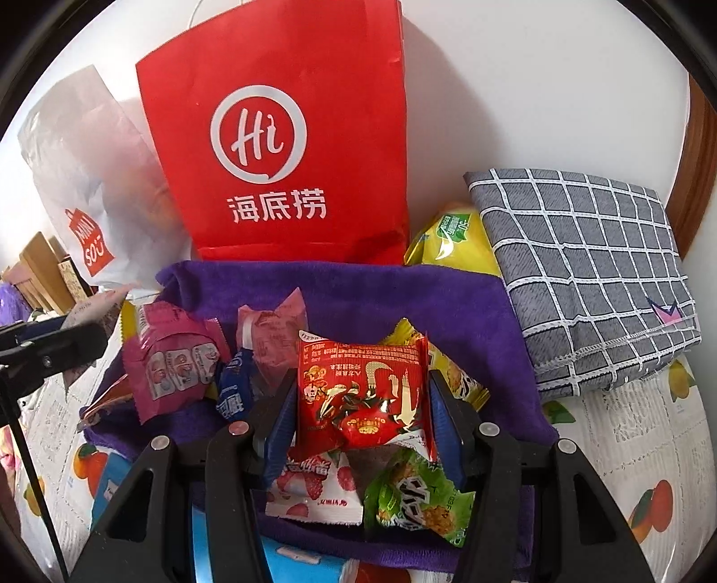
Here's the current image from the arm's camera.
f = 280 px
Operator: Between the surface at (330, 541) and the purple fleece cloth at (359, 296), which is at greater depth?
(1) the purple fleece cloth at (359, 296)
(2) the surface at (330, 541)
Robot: 1
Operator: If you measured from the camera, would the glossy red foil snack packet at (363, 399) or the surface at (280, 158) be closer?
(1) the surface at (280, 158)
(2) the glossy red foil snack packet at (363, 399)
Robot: 2
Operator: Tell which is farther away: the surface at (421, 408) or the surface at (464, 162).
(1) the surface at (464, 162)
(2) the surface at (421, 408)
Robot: 1
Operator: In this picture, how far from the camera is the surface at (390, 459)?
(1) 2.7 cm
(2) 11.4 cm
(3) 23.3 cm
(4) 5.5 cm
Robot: 2
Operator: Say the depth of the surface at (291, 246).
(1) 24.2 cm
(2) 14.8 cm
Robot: 1
